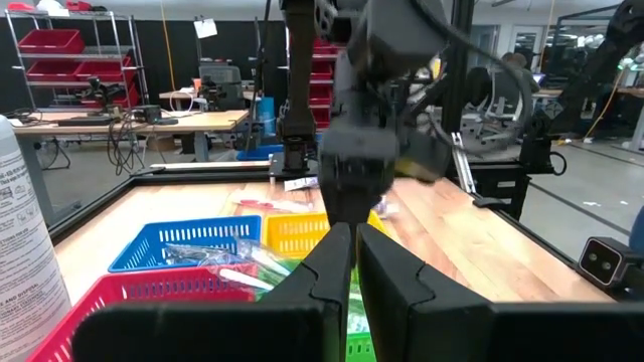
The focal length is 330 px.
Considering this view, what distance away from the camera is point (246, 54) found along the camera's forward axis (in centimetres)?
348.3

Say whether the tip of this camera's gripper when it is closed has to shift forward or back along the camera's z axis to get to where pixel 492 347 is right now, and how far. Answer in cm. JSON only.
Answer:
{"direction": "back", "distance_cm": 7.4}

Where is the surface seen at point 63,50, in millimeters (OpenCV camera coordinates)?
(-2628, -1352, 3245)

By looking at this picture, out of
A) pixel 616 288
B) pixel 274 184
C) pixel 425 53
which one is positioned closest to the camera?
pixel 425 53

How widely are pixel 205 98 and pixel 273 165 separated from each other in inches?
83.09

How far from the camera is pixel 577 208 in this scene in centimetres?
261.3

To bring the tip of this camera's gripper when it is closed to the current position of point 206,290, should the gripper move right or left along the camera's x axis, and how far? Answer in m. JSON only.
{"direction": "left", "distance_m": 0.128}

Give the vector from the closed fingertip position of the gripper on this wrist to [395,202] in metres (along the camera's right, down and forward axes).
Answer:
(0.126, 0.015, 0.517)

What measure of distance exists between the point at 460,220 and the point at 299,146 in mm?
376

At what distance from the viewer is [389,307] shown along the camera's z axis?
2.83 inches

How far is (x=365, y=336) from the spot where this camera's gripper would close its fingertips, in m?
0.172

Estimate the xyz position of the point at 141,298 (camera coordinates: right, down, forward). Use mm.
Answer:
(-181, 112, 319)

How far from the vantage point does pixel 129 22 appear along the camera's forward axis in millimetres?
3234

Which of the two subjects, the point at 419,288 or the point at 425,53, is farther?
the point at 425,53

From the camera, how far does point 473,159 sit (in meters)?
0.826

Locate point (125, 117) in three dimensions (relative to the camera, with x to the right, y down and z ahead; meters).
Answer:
(-1.336, -0.454, 2.164)

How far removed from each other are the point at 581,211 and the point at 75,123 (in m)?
3.802

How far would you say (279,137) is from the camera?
72.9 cm

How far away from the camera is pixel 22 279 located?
24.2cm

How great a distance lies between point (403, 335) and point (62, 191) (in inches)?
150.77

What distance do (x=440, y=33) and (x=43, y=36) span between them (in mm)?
4349

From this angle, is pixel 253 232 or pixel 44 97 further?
pixel 44 97

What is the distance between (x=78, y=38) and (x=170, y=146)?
1.545m

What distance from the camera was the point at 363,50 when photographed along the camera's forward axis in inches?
9.96

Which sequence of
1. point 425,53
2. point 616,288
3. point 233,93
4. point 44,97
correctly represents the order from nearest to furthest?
1. point 425,53
2. point 616,288
3. point 233,93
4. point 44,97

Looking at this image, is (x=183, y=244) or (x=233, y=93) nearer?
(x=183, y=244)

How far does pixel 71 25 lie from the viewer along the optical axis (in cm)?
326.1
